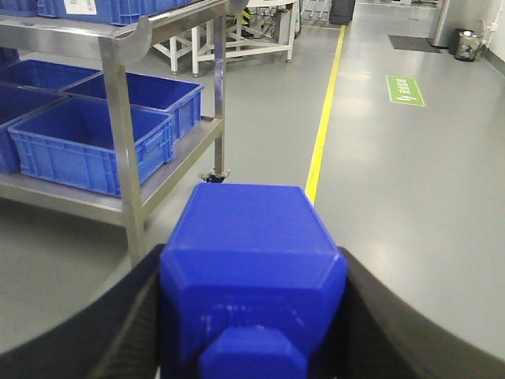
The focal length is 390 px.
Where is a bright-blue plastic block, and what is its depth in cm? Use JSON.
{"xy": [251, 258], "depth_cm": 9.4}
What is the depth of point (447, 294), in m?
1.455
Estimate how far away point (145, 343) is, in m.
0.086
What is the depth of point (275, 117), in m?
2.772
